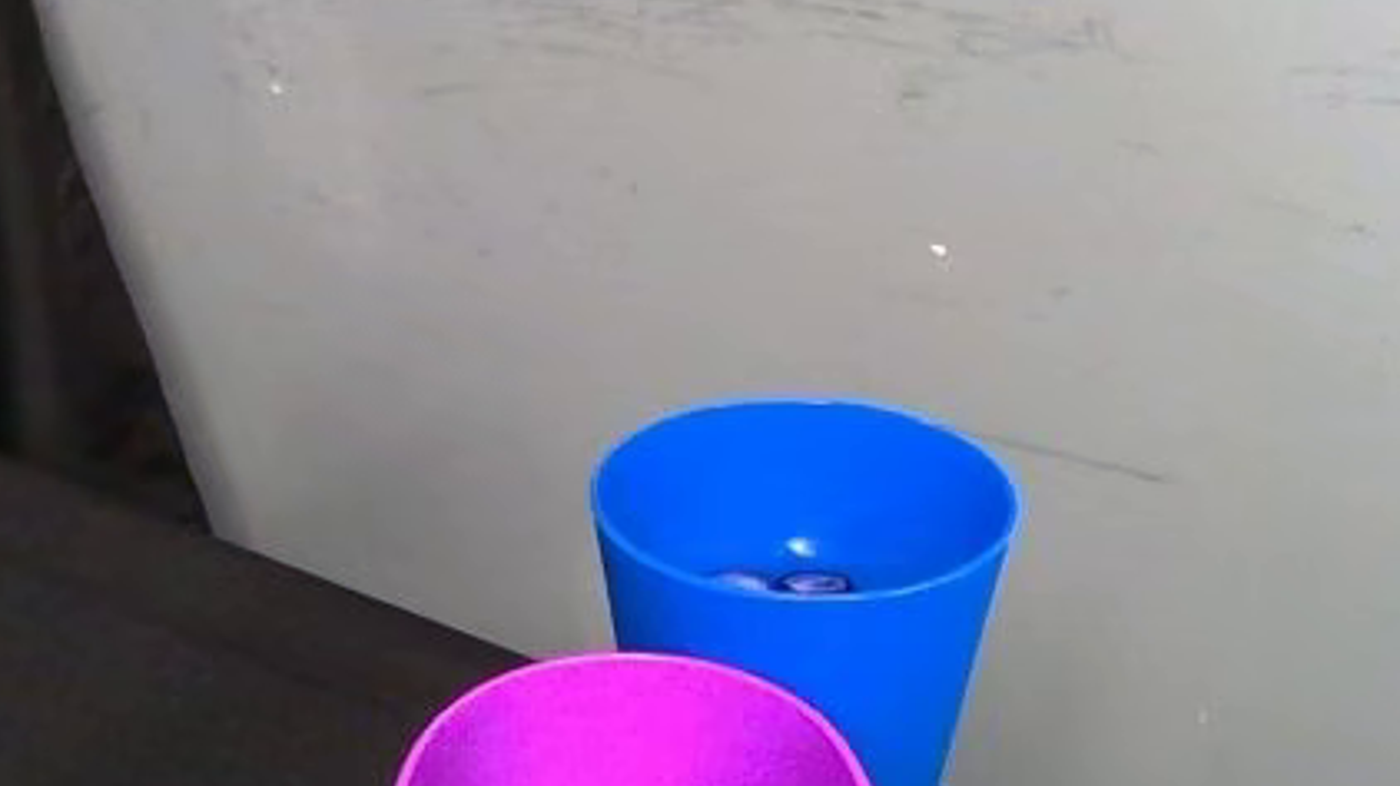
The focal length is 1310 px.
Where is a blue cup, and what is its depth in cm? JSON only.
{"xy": [807, 545], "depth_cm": 24.5}
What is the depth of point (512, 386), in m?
0.784
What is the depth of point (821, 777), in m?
0.147
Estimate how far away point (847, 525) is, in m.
0.241
